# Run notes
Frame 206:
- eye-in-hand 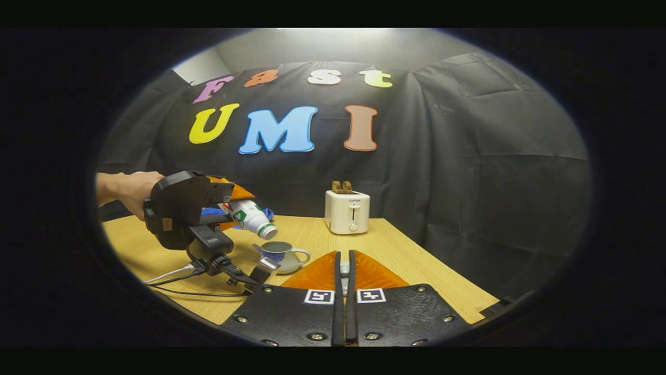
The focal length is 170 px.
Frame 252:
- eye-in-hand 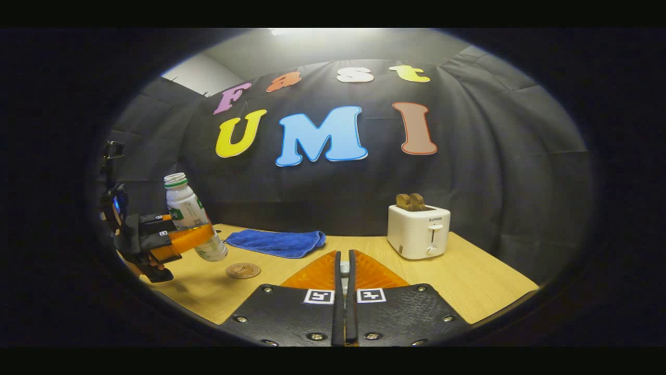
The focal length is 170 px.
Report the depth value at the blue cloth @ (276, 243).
47.8cm.
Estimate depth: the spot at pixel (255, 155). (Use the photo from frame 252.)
65.3cm.
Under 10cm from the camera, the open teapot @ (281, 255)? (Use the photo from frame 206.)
No.
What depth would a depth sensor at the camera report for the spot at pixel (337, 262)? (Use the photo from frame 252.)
11.3cm.
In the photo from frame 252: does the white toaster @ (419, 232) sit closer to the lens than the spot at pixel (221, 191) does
Yes.
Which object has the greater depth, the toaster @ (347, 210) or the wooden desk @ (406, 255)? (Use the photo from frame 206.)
The toaster.
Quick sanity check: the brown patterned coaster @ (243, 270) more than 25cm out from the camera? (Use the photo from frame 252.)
Yes.
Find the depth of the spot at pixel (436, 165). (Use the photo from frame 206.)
56.3cm.
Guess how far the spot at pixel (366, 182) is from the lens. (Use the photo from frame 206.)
72.6cm.
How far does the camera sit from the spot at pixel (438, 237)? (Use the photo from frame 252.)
32.1cm.
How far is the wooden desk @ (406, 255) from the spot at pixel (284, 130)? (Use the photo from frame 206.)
71.5cm.
